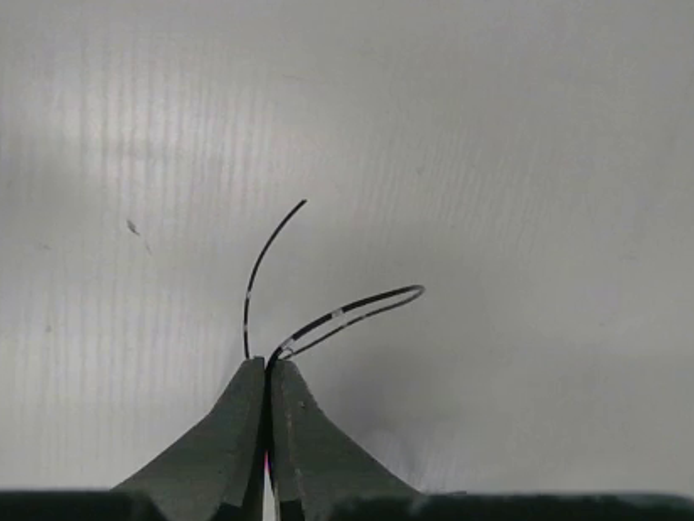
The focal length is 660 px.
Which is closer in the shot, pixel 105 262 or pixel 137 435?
pixel 105 262

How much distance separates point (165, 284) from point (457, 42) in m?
0.164

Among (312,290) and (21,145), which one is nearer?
(21,145)

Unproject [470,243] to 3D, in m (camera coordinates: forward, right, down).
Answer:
(0.339, 0.061, -0.008)

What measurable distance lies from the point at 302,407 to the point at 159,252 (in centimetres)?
16.4

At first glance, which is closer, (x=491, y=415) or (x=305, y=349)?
(x=305, y=349)

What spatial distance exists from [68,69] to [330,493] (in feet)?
0.649

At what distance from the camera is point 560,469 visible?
1.437 feet

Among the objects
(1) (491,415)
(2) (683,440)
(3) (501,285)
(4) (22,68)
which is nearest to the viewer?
(4) (22,68)

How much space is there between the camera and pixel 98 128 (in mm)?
233

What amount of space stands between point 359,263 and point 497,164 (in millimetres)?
86

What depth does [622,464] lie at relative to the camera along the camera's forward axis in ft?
1.554

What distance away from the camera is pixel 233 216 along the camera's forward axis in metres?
0.269

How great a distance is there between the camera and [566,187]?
0.362 meters

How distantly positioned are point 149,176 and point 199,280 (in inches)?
1.91

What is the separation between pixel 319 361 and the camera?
31.3 cm

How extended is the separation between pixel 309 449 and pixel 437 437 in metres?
0.294

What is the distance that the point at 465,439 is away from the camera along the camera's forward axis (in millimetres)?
383

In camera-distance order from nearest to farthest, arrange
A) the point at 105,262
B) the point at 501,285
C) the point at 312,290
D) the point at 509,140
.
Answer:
the point at 105,262
the point at 312,290
the point at 509,140
the point at 501,285

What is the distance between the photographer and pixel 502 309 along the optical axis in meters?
0.365

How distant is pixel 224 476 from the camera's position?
8.0 cm

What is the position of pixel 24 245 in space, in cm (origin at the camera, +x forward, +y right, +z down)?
(23.0, -11.8, -0.6)

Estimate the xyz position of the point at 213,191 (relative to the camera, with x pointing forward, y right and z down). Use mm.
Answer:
(262, -54, -27)
